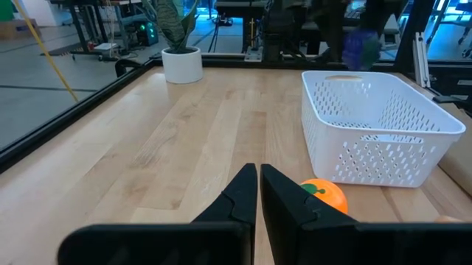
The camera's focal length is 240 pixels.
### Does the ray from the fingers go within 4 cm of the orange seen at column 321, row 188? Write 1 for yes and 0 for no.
0

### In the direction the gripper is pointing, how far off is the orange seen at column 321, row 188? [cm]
Approx. 10.3 cm

